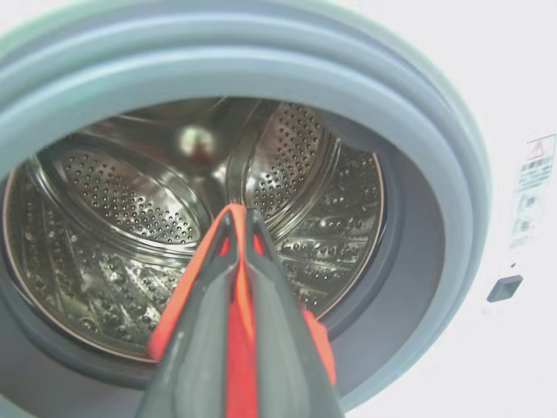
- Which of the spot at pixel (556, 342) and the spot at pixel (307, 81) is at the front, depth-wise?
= spot at pixel (307, 81)
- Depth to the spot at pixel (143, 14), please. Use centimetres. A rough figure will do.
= 9
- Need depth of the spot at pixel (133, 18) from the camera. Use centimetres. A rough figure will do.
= 9
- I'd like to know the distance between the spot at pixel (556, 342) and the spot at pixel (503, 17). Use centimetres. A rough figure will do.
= 27
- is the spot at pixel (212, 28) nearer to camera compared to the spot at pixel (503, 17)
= Yes.
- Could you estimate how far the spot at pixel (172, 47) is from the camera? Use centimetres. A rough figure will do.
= 10
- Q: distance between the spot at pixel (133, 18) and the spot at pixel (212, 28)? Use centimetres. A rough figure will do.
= 3
